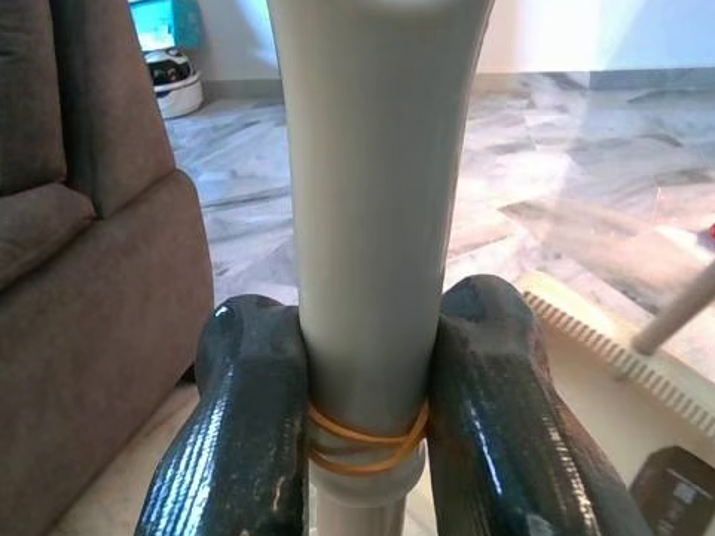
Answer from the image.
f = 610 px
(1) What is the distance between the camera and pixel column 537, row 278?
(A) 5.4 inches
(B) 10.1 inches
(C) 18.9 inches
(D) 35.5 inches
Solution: (C)
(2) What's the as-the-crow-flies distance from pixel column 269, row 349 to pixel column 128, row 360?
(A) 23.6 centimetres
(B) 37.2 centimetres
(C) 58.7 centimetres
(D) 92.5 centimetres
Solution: (D)
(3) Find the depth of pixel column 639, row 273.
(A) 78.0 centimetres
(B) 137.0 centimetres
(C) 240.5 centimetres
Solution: (B)
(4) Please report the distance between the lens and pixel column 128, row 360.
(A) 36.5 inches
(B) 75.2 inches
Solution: (A)
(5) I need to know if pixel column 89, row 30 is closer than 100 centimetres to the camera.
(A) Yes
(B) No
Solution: (A)
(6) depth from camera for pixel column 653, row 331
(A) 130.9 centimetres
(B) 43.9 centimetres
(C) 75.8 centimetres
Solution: (B)
